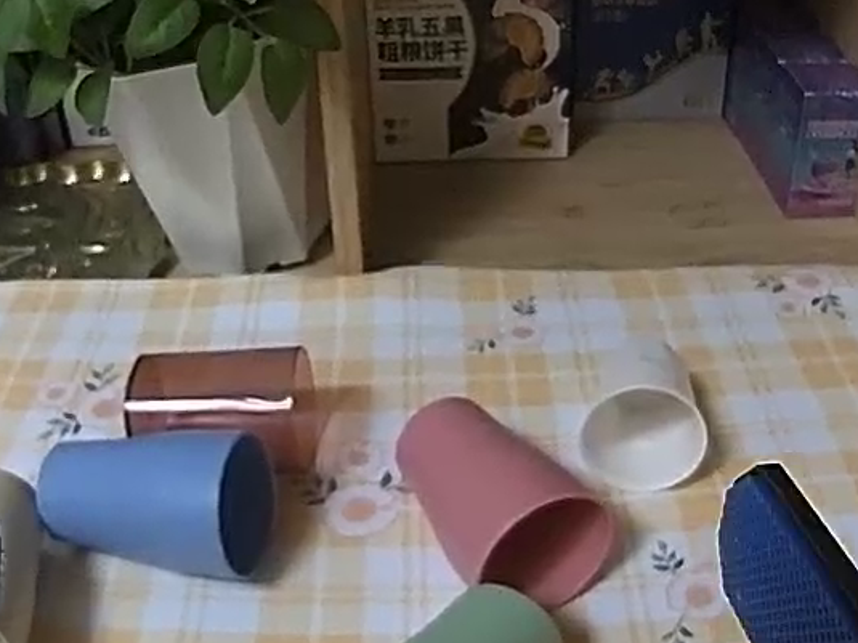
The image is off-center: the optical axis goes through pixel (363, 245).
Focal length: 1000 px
Where would the pink cup be in the camera's coordinate system (x right, y down, z forward)? Give x, y, z in cm. (6.9, 12.1, 40.7)
